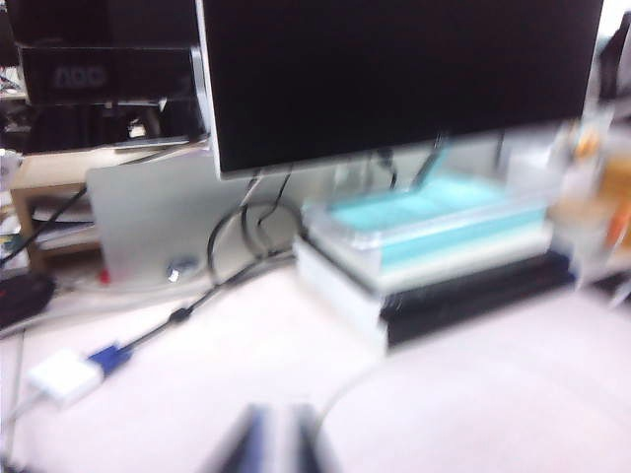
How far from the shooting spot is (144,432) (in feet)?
1.188

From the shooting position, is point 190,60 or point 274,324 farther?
point 190,60

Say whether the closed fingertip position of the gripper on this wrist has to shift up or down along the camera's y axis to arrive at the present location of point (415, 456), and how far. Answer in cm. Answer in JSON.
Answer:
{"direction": "down", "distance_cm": 12.5}

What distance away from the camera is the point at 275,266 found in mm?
634

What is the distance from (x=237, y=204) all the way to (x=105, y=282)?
19.8cm

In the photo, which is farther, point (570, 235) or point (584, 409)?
point (570, 235)

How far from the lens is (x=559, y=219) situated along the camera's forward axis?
595 millimetres

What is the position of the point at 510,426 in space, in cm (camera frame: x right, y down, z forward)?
(14.9, 15.1, 36.0)

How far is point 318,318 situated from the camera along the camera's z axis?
20.11 inches

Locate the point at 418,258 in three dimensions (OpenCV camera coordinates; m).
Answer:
(0.102, 0.023, 0.482)

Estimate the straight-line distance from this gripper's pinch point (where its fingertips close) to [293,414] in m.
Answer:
0.302

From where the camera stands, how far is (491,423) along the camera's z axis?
36.3 centimetres

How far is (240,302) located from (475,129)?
1.161 feet

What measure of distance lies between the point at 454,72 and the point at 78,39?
0.492 metres

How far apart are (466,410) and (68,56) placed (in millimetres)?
646

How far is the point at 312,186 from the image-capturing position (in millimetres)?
624

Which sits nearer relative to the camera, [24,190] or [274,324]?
[274,324]

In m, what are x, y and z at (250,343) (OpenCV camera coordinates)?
(-0.077, 0.111, 0.470)

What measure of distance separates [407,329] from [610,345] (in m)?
0.207

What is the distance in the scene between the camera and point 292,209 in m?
0.628

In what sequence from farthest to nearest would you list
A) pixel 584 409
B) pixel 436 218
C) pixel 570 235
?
pixel 570 235, pixel 436 218, pixel 584 409

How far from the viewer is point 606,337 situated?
0.469 meters

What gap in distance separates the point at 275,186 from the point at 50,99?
0.329 m

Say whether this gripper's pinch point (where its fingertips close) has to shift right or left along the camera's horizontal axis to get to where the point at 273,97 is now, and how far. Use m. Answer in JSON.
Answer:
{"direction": "left", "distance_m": 0.036}

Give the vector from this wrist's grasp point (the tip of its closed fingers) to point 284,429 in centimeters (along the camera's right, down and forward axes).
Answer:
(-2.3, 11.6, 26.6)

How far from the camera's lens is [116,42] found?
0.625 meters

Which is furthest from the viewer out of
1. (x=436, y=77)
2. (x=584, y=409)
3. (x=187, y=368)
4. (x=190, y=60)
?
(x=190, y=60)
